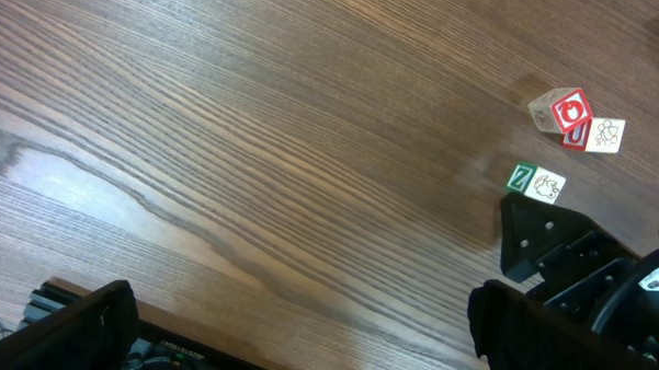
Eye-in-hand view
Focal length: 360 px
Please report the left/right offset of the red-faced cube at column 560, row 111 from the gripper. Report lengths in cm. Reply in plain English.
The arm's lateral step to align the jaws with the red-faced cube at column 560, row 111 is 21.5 cm to the right.
Report the distance the red-faced cube at column 560, row 111 lies ahead of the fingertips along the gripper's heading. Report lengths in cm. Reply in plain English.
The fingertips would come level with the red-faced cube at column 560, row 111 after a forward move of 22.4 cm.
